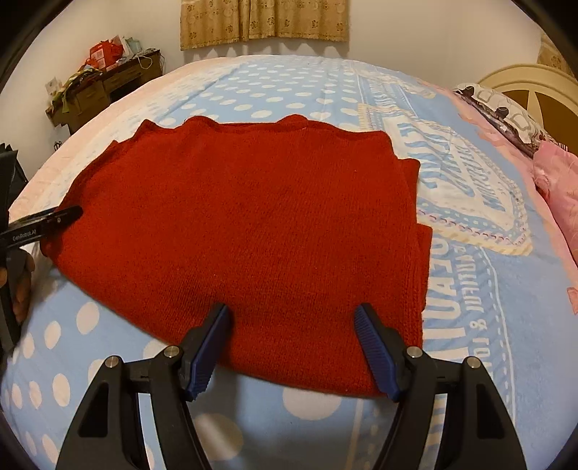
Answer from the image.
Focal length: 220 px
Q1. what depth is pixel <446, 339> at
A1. about 10.7cm

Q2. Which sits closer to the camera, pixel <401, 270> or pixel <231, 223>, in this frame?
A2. pixel <401, 270>

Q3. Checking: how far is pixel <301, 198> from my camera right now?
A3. about 15.8cm

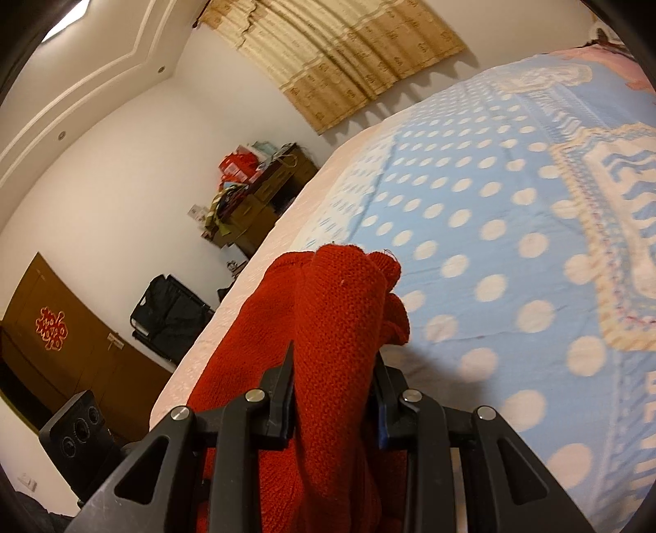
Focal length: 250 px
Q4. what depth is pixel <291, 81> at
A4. about 165.6cm

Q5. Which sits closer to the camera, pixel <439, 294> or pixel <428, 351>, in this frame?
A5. pixel <428, 351>

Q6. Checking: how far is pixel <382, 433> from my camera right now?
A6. about 6.5cm

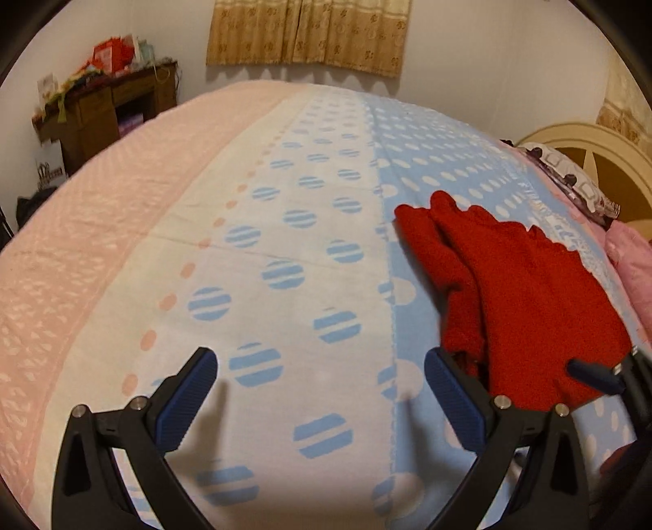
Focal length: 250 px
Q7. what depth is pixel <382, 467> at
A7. about 10.4cm

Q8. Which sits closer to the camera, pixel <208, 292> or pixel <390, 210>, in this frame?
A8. pixel <208, 292>

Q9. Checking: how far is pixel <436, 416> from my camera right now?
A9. about 12.4cm

